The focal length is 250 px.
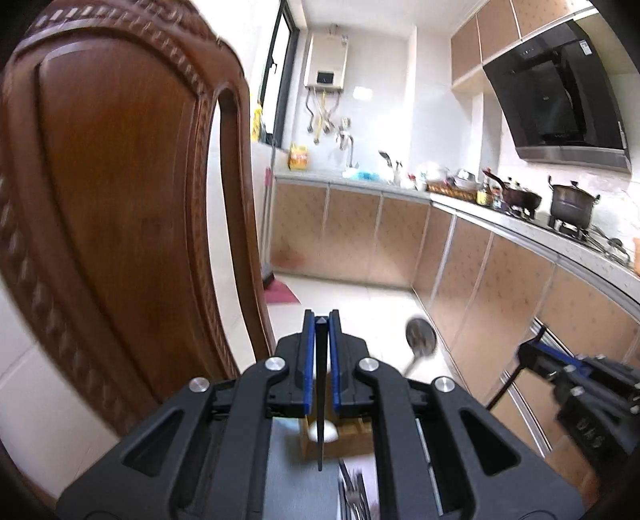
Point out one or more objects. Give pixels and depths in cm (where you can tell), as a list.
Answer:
- wooden utensil holder (344, 436): 25.4 cm
- steel ladle (420, 340): 30.7 cm
- thin black chopstick (320, 400)

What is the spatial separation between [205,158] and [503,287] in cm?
104.1

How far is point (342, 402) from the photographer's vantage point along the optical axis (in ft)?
0.207

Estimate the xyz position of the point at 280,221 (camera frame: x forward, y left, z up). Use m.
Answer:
(1.791, 0.302, 0.242)

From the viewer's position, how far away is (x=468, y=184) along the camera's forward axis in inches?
56.93

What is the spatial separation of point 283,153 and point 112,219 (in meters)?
1.953

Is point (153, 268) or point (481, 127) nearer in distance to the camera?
point (153, 268)

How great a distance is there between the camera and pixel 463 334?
1.020 meters

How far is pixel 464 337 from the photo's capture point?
1.005 meters

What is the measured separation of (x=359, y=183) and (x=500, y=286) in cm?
115.6

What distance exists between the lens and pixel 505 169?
55.34 inches

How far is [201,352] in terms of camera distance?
196 mm

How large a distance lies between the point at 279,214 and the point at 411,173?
107.9 cm

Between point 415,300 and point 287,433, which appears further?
point 415,300

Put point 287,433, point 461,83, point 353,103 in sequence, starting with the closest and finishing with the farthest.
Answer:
point 287,433 < point 461,83 < point 353,103

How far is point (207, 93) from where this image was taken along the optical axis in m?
0.193

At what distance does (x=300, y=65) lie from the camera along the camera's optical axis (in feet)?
5.824

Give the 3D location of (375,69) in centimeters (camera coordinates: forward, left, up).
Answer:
(173.4, -49.1, 168.6)
